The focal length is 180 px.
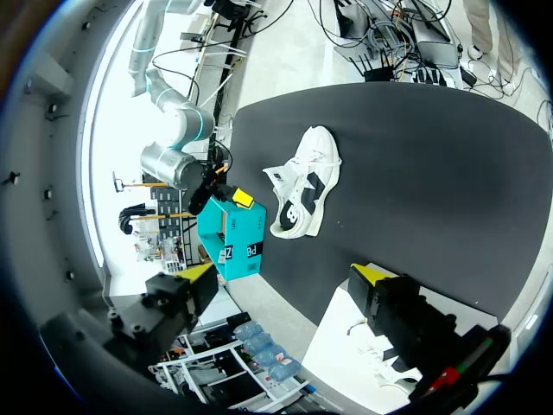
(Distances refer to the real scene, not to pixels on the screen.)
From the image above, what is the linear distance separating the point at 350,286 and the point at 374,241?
0.998 feet

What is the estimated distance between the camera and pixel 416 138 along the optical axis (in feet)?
0.864

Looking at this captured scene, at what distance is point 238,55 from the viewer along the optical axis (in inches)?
99.13

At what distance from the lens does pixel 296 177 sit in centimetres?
39.7

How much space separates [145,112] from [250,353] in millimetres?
4022

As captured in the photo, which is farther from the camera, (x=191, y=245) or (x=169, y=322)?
(x=191, y=245)

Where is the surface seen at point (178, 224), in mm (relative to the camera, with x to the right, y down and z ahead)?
(-1692, 353, 2656)

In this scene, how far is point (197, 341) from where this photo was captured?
2077 mm

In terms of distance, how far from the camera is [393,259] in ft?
1.040

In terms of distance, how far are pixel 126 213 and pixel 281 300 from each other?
240.5cm

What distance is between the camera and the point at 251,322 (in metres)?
2.396

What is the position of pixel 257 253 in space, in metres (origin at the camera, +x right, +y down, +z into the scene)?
(-0.089, 0.198, 0.688)

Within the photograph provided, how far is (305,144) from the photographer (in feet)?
1.362

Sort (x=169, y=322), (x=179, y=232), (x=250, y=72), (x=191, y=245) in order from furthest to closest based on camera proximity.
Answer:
1. (x=191, y=245)
2. (x=179, y=232)
3. (x=250, y=72)
4. (x=169, y=322)

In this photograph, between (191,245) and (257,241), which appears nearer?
(257,241)

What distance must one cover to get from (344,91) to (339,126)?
9.9cm

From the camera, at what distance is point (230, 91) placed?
2701mm

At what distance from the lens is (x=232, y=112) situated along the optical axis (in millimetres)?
2629

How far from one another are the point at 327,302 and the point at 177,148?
60.1 centimetres

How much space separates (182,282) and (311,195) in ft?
1.215

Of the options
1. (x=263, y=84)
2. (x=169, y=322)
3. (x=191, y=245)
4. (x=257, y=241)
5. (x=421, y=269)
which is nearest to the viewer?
(x=169, y=322)

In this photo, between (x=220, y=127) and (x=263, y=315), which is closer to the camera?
(x=263, y=315)

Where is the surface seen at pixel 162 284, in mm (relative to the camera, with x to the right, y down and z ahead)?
(-54, 37, 64)
